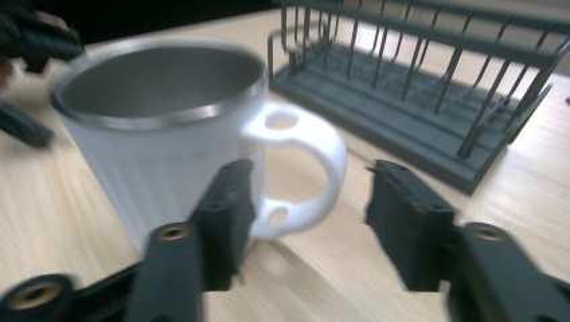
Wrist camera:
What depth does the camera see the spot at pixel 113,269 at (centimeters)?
Around 16.4cm
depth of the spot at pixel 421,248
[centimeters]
Around 7.3cm
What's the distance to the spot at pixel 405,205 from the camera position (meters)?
Around 0.077m
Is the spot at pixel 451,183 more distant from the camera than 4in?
Yep
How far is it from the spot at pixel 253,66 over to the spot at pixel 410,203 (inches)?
Around 4.1in
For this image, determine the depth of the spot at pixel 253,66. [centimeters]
Around 14.6cm
